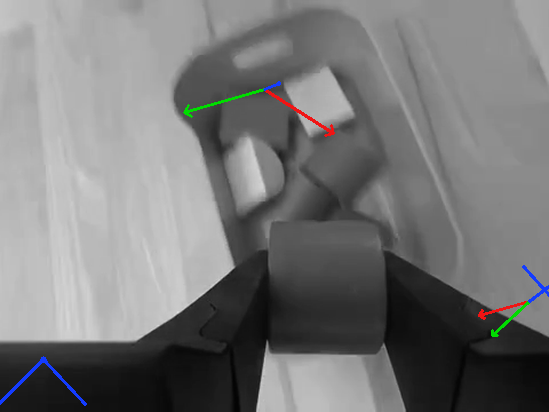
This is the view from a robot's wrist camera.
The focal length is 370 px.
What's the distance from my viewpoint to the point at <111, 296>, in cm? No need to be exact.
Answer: 24 cm from the camera.
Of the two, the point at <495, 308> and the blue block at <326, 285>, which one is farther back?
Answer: Probably the point at <495, 308>.
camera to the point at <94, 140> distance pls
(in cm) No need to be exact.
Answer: I'd estimate 26 cm.
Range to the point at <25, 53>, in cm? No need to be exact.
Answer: Roughly 30 cm from the viewpoint.
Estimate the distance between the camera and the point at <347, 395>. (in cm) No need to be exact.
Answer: About 20 cm from the camera.
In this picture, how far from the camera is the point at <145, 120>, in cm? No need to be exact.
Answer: Around 26 cm.
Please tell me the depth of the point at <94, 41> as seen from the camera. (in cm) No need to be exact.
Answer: The camera is 28 cm from the point at <94, 41>.
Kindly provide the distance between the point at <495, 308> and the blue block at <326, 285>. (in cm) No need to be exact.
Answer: Straight line: 15 cm.
